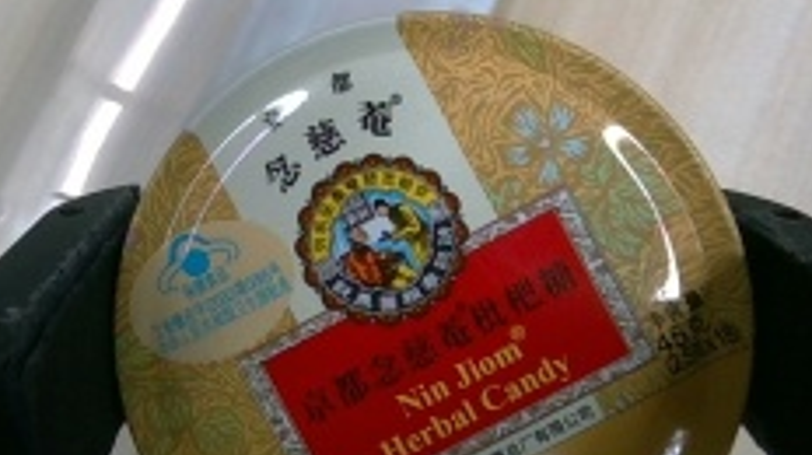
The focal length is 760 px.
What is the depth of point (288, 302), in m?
0.079
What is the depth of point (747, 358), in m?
0.079
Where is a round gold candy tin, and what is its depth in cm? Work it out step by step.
Location: (435, 302)
Opposite edges: (120, 312), (746, 304)
Size in pixels = √((746 − 120)² + (312 − 304)²) = 626 px
Actual size ≈ 6.7 cm
Distance from the camera = focal length × actual size ÷ size in pixels = 760 × 6.7 ÷ 626 = 8.1 cm
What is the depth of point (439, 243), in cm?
7.8
